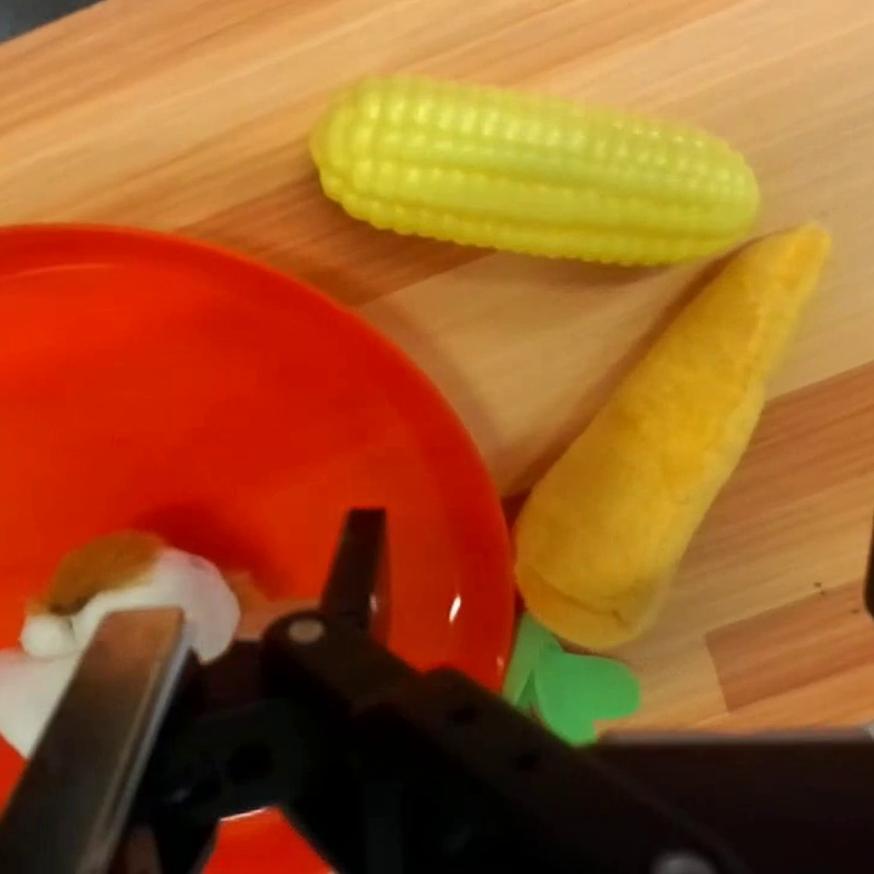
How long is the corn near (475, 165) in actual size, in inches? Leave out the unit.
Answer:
3.5
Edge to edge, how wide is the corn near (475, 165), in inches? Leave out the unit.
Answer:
1.2
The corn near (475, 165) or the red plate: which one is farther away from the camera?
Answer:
red plate
